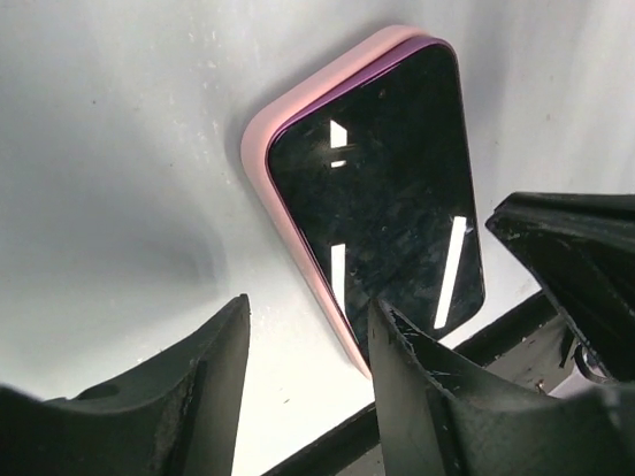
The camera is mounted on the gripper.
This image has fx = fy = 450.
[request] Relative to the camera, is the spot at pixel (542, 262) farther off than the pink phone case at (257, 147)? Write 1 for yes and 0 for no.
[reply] 1
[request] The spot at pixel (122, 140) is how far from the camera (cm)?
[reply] 11.5 centimetres
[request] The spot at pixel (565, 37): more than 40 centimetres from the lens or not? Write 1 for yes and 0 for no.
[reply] 0
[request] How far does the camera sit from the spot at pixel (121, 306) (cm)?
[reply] 13.5 centimetres
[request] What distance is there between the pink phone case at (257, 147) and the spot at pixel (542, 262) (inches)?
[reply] 4.7 inches
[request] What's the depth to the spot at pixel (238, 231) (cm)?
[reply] 14.9 centimetres
